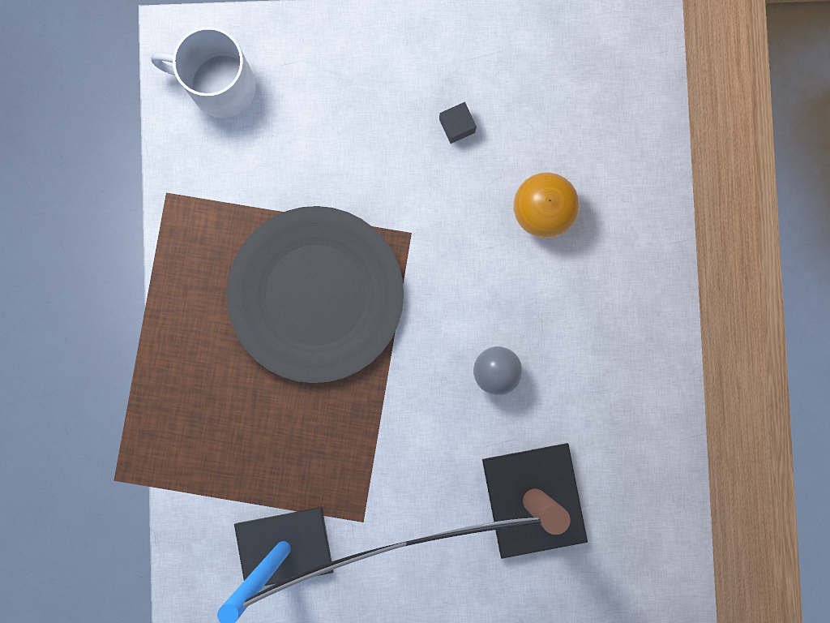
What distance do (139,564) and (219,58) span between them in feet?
4.086

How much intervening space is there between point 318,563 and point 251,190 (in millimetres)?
462

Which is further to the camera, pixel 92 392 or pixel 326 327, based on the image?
pixel 92 392

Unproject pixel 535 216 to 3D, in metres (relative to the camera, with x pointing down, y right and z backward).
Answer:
(-0.111, 0.142, -1.348)

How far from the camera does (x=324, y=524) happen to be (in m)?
1.379

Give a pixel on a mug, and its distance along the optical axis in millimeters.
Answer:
(211, 71), 1423 millimeters

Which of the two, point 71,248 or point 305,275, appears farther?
point 71,248

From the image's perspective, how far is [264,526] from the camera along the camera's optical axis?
1.374 meters

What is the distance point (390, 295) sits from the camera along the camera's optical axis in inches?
54.90

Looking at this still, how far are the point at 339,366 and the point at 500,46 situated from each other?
446mm

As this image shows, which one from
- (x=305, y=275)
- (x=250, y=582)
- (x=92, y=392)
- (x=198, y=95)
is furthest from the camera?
(x=92, y=392)

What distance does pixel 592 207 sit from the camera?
1415 mm

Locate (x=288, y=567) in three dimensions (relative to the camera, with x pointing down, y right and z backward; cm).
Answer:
(30.6, -15.2, -137.0)

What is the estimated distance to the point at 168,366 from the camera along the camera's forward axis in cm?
140.2

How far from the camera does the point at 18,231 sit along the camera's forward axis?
2.350 m

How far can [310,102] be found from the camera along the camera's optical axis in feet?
4.673

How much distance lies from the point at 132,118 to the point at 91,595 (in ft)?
3.190

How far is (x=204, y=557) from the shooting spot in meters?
1.386

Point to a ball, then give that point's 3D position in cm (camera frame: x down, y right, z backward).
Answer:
(498, 371), at (7.0, 9.8, -134.2)
